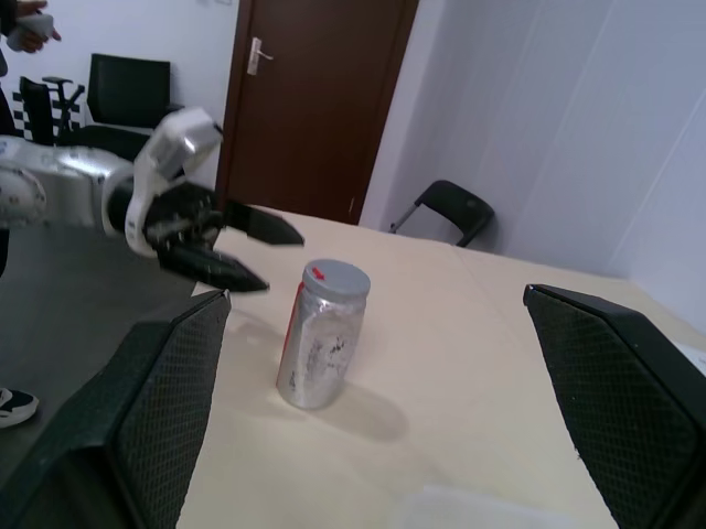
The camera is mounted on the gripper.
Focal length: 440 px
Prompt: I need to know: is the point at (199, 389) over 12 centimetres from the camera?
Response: No

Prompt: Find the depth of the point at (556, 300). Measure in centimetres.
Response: Approximately 9 centimetres

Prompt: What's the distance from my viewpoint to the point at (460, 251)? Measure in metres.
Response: Approximately 0.84 metres

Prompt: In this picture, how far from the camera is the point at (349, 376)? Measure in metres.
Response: Approximately 0.41 metres

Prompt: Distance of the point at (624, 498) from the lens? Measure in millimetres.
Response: Approximately 68 millimetres

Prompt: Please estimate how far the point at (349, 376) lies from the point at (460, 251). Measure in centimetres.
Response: Approximately 50 centimetres

